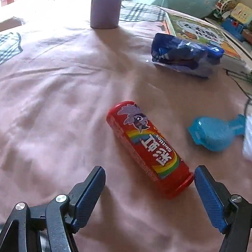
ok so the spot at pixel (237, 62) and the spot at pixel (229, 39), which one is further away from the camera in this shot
the spot at pixel (229, 39)
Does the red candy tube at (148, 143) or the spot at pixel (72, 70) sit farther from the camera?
the spot at pixel (72, 70)
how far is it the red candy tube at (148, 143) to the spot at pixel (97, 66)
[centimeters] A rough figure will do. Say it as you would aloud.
thirteen centimetres
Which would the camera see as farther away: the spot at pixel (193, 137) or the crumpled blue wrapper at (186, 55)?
the crumpled blue wrapper at (186, 55)
